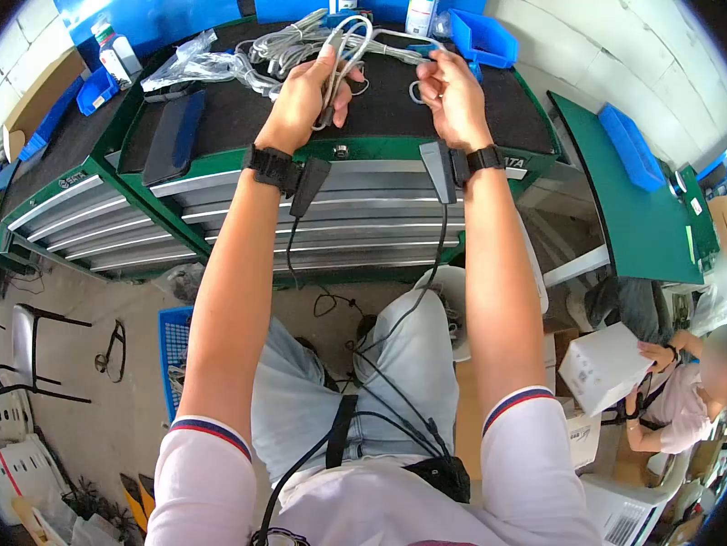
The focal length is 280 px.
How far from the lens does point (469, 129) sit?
0.858ft

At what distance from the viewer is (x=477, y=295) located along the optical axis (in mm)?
285

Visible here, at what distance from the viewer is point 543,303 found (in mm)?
766

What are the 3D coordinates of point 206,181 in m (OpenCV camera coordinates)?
(-0.229, -0.134, 0.346)

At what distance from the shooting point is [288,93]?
0.23 metres

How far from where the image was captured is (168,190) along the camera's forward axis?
1.099ft

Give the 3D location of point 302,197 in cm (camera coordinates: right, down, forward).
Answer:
(-6.7, -8.3, 29.5)

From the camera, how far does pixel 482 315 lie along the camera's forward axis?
10.93 inches

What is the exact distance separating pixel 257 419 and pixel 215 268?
0.41 metres

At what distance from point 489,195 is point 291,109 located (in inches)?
8.63

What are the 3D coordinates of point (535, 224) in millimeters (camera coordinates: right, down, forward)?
(859, -240, 1188)

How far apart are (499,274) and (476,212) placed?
0.07 meters

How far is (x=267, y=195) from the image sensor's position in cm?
25.6

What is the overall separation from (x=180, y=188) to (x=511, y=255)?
448mm

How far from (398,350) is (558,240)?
1.21m

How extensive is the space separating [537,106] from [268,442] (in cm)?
82.5

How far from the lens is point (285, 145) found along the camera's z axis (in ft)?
0.83

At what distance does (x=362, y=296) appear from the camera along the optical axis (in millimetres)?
1033
